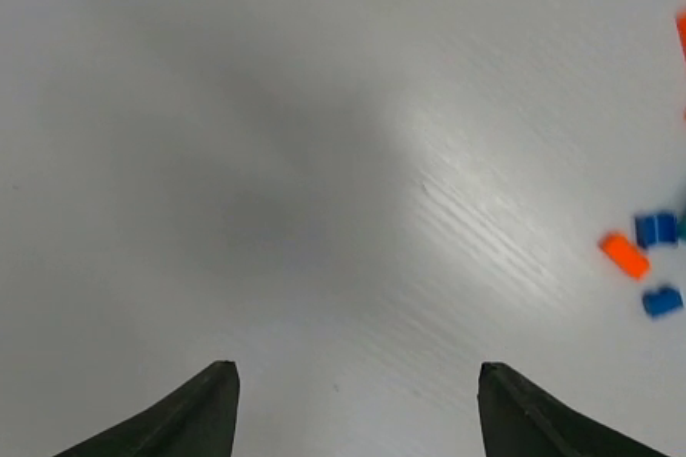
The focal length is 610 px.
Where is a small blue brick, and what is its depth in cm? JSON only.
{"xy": [662, 300], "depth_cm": 29.1}
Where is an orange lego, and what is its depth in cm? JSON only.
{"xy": [614, 245], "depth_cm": 28.5}
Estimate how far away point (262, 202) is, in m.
0.282
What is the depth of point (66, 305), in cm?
29.2
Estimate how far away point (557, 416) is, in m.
0.104
